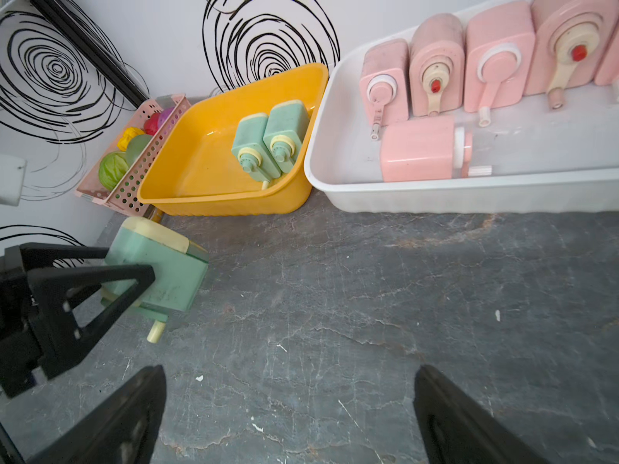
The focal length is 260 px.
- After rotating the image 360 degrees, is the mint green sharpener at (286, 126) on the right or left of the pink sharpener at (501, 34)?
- left
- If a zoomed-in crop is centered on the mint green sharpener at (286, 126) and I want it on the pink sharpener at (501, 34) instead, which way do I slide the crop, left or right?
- right
